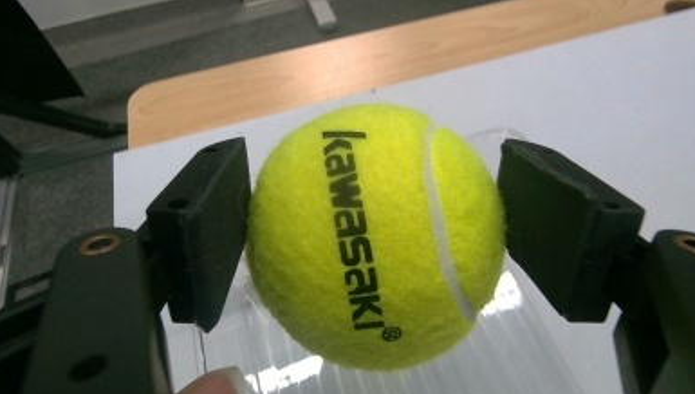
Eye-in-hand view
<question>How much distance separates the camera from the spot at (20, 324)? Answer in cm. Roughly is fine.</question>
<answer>approximately 6 centimetres</answer>
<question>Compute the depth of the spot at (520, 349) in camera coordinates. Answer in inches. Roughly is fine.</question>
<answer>approximately 8 inches</answer>
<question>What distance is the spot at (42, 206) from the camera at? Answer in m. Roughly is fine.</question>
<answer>approximately 1.08 metres</answer>
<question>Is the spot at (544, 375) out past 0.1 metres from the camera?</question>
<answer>yes</answer>
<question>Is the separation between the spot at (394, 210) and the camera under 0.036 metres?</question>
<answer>no</answer>
